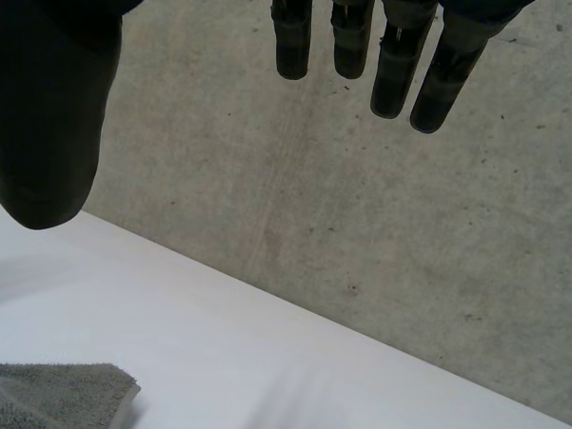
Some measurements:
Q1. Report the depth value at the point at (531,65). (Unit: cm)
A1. about 60.2 centimetres

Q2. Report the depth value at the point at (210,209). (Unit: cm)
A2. about 79.0 centimetres

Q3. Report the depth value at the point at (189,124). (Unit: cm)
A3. about 78.8 centimetres

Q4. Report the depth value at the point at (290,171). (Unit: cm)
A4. about 73.3 centimetres

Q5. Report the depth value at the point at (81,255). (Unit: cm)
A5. about 65.8 centimetres

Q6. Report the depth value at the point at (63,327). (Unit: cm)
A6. about 45.3 centimetres

